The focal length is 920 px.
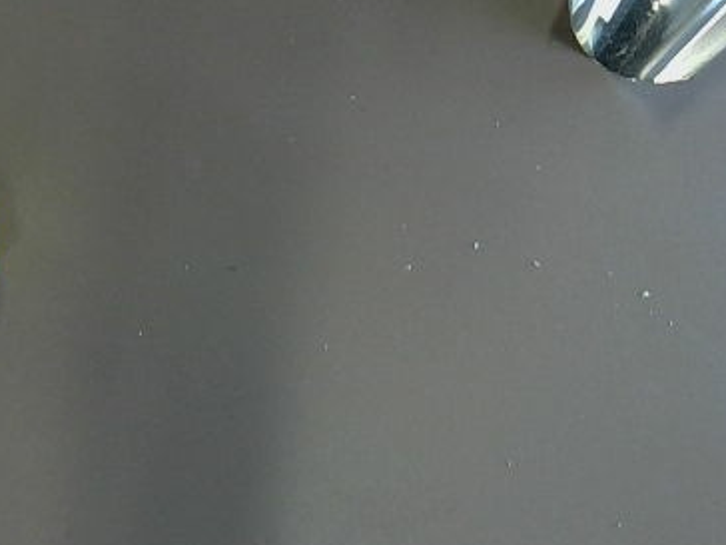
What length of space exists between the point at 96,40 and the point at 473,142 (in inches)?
6.84

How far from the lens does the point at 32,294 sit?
42.3 cm

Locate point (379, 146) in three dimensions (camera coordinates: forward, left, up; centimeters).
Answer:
(41.4, -0.8, 5.7)

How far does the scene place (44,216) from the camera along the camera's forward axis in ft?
1.380

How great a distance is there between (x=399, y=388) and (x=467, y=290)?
54mm

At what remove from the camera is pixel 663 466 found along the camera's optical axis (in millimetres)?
419

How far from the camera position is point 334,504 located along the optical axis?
424 millimetres

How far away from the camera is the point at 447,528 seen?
0.423 meters

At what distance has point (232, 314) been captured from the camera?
42.1 cm

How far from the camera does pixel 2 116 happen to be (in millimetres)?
419

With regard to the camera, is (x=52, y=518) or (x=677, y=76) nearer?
(x=677, y=76)

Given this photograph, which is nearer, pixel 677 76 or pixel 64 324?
pixel 677 76

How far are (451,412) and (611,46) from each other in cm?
17.9

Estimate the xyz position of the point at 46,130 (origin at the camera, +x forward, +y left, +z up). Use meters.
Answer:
(0.418, 0.140, 0.063)

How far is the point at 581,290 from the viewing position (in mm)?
415

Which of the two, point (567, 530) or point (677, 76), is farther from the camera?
point (567, 530)

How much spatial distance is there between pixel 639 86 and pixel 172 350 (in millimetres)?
242

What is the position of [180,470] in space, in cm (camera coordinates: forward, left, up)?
(42.5, 8.2, -8.9)

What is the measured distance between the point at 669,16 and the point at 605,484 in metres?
0.211

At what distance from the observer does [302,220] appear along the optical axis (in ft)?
1.369

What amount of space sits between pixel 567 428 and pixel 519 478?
0.032 meters
